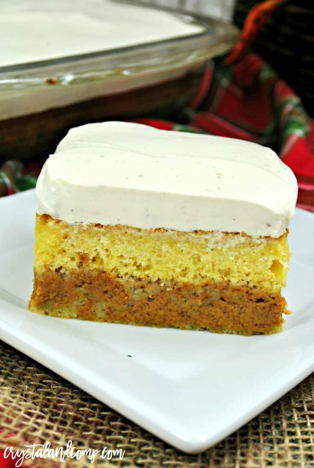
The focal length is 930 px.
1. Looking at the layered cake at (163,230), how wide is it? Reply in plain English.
About 7.6 cm, judging by the image.
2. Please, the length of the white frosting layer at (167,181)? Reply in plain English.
I'd say 7.5 cm.
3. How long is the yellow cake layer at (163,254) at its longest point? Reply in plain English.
I'd guess 7.6 cm.
